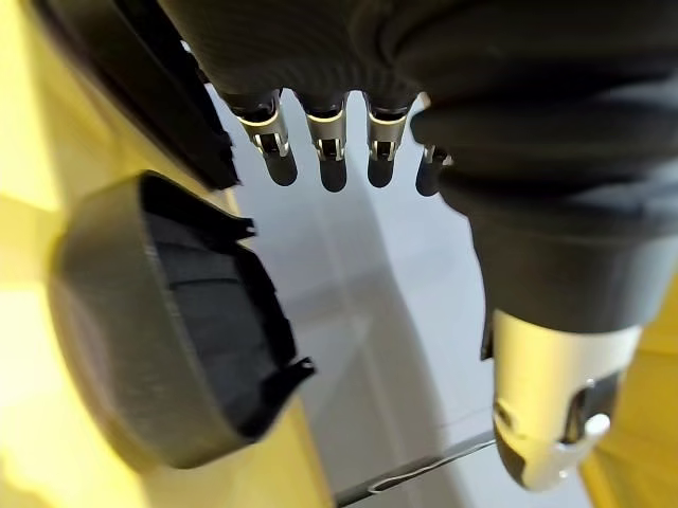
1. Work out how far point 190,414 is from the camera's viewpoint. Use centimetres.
About 11.5 centimetres.
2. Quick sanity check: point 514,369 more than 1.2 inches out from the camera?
Yes.
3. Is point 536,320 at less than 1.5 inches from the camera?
No.
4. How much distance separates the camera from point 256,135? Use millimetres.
Roughly 139 millimetres.
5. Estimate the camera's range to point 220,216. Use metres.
About 0.225 metres from the camera.
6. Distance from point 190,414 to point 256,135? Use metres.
The distance is about 0.110 metres.
